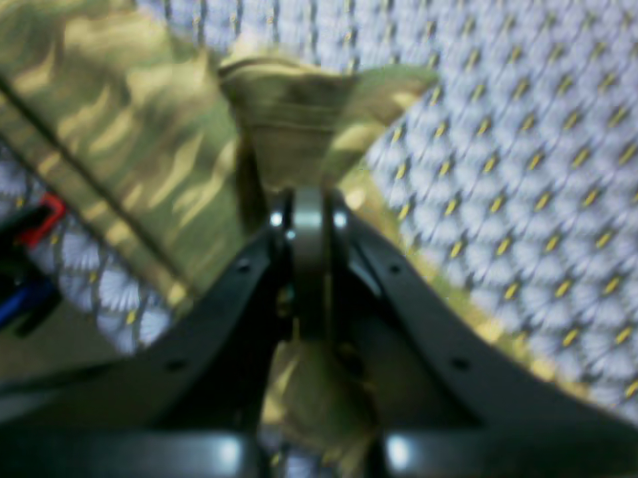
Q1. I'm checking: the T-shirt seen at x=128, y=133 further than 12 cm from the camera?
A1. Yes

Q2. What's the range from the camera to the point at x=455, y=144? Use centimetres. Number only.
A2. 23.4

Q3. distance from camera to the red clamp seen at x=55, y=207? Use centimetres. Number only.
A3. 23.7

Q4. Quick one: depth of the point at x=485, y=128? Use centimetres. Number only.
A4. 23.6

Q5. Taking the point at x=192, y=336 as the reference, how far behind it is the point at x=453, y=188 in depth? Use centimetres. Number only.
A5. 16.2

